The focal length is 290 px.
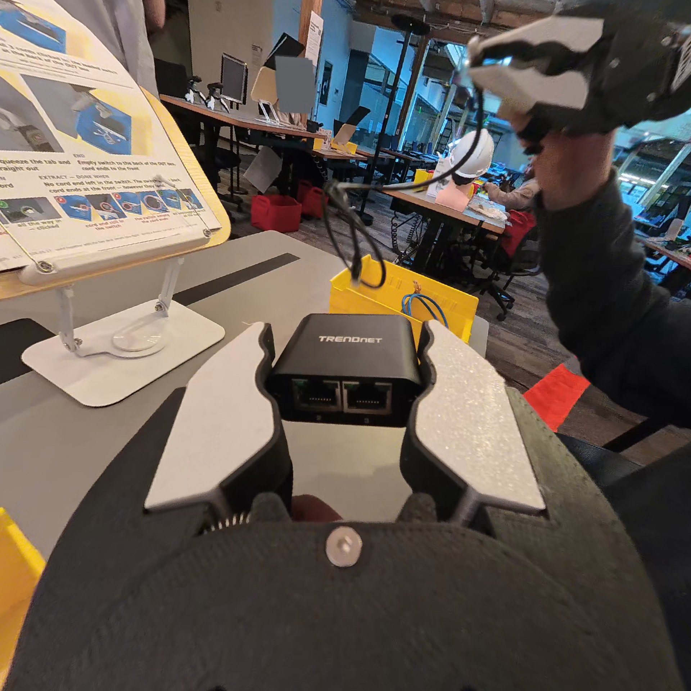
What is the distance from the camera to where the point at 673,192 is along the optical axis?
4.95m

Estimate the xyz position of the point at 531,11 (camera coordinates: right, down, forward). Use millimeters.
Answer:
(2993, -5374, 4667)

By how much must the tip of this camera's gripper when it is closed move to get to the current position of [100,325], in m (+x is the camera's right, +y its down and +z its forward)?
(-0.390, -0.021, 0.319)

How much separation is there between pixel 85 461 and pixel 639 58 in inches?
25.07

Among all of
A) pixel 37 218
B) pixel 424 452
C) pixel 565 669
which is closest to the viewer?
pixel 565 669

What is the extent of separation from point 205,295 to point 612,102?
636 millimetres

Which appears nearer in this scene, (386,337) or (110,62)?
(386,337)

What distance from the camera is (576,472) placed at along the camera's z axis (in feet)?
0.21

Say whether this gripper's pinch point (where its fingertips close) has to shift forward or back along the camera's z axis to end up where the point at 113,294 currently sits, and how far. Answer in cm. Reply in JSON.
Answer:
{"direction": "forward", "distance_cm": 39.5}

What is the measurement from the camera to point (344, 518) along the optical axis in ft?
1.08

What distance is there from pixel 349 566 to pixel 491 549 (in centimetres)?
2.4

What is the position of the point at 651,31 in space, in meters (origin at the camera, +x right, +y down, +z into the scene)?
(0.244, -0.251, 0.231)

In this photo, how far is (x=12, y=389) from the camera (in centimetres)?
35.7

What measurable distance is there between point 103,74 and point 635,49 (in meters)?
0.57

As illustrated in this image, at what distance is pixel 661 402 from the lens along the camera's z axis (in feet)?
1.21

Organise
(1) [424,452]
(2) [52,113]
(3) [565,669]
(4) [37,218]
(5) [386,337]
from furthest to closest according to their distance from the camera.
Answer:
(2) [52,113], (4) [37,218], (5) [386,337], (1) [424,452], (3) [565,669]

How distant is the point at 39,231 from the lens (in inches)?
11.24

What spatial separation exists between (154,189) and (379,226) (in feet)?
13.14

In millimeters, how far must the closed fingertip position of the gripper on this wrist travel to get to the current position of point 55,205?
368

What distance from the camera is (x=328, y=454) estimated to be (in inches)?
15.25

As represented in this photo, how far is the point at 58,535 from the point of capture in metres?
0.26

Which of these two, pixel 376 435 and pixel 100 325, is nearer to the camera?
pixel 376 435

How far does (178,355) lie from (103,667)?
47.8cm

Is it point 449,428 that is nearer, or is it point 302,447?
point 449,428

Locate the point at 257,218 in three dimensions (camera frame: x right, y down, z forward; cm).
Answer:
(-85.6, -123.3, 280.9)

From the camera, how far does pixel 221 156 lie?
101.38 inches

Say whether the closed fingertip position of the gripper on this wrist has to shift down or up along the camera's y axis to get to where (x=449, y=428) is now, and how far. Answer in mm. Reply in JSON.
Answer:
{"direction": "down", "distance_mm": 32}
